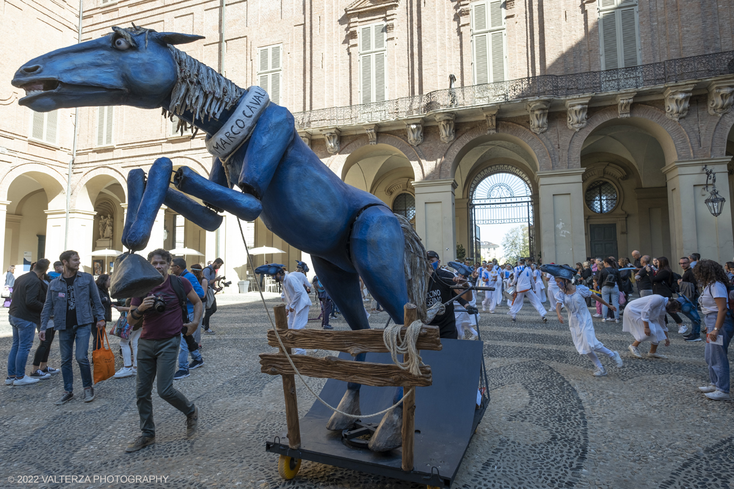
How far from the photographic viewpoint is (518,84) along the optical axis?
16438 millimetres

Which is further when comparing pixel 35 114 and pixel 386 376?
pixel 35 114

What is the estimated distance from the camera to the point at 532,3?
55.9 feet

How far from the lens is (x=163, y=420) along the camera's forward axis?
4109mm

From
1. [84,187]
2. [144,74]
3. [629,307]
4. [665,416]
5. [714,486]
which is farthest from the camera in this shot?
[84,187]

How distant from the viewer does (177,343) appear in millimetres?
3773

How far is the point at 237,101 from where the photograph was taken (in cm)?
245

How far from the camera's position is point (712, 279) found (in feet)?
15.8

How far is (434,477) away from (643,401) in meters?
3.31

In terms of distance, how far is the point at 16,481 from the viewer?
9.58 feet

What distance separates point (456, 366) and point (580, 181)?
14559mm

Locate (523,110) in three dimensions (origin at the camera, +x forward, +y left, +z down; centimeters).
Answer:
(1625, -603, -514)

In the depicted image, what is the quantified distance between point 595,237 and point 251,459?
23.4 meters

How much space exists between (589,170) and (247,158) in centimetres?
2450

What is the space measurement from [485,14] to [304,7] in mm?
8414

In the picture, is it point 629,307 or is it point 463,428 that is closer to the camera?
point 463,428

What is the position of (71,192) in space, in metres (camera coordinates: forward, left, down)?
(21.81, 15.27, -2.70)

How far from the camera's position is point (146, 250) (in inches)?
801

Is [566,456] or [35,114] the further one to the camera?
[35,114]

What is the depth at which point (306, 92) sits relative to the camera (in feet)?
64.2

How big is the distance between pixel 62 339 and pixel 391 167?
2098 cm

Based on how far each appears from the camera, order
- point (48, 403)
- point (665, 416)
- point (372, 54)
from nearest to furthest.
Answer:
1. point (665, 416)
2. point (48, 403)
3. point (372, 54)

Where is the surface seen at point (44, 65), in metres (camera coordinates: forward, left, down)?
(1.97, 1.50, -0.83)
